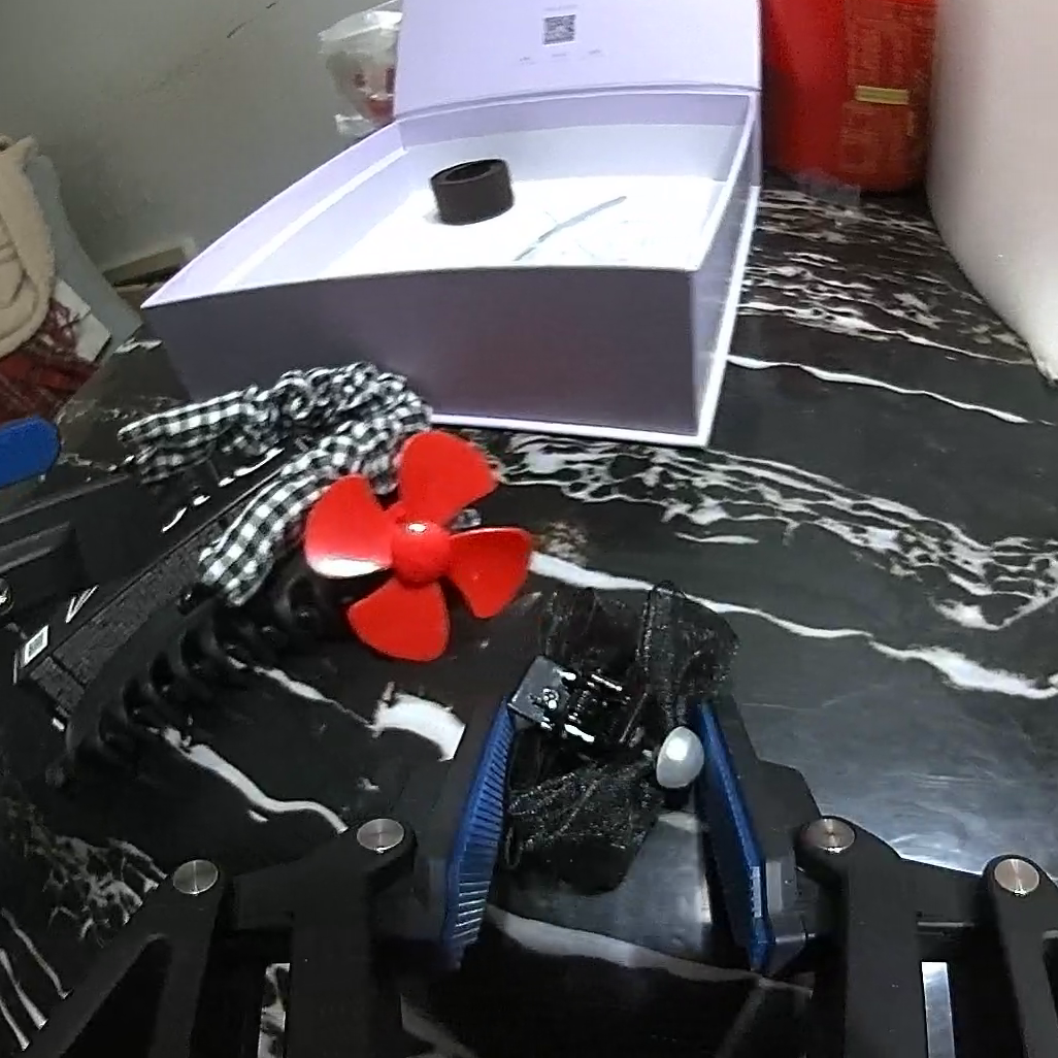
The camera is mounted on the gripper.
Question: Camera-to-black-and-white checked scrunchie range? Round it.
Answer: Approximately 17 centimetres.

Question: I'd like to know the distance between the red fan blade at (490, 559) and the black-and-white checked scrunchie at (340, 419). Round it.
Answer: Approximately 6 centimetres.

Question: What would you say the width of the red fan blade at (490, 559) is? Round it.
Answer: Best guess: 2 centimetres.

